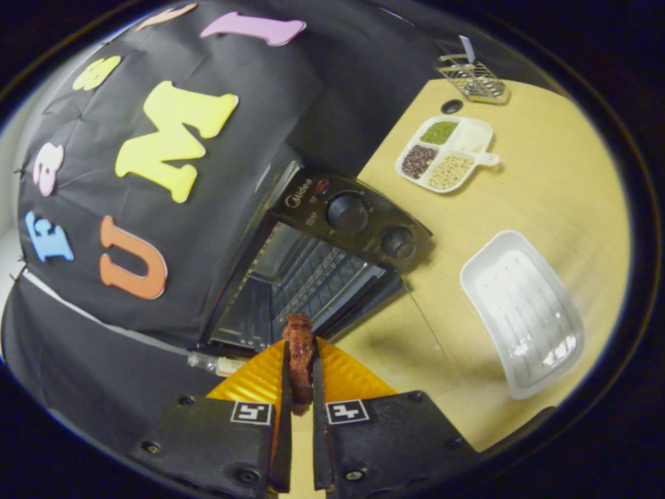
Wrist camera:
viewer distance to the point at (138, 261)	50.7 cm
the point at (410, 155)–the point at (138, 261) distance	80.3 cm
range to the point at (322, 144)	50.4 cm
